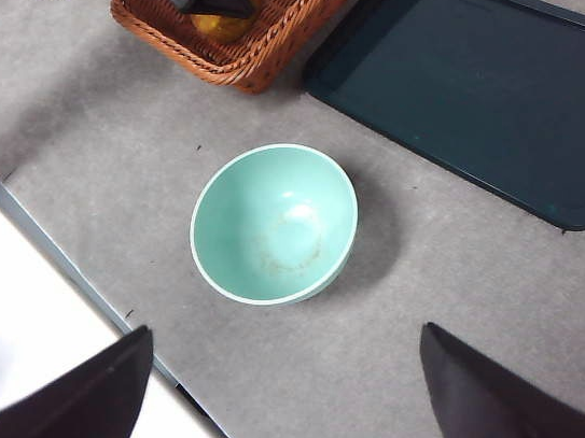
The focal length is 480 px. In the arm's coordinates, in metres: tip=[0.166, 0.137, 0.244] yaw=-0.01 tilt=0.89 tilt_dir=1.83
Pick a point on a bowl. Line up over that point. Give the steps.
Bowl: at (274, 219)
Spot straight below the gripper: (393, 421)
Gap right in the image ≈ -0.079 m
Gap up in the image ≈ 0.150 m
Image right, in the arm's axes = (cos(yaw), sin(yaw)) = (cos(-0.01), sin(-0.01)) = (1.000, -0.010)
Image up, in the arm's axes = (-sin(yaw), cos(yaw)) = (0.010, 1.000)
Move = gap right · image right + gap up · image up = -0.079 · (1.000, -0.010) + 0.150 · (0.010, 1.000) = (-0.077, 0.151) m
Goal = tip + move = (0.166, 0.137) + (-0.077, 0.151) = (0.089, 0.288) m
Length of the move = √((-0.077)² + 0.151²) = 0.169 m
Lined up to begin with (within 0.02 m)? 0.169 ≥ 0.02, so no
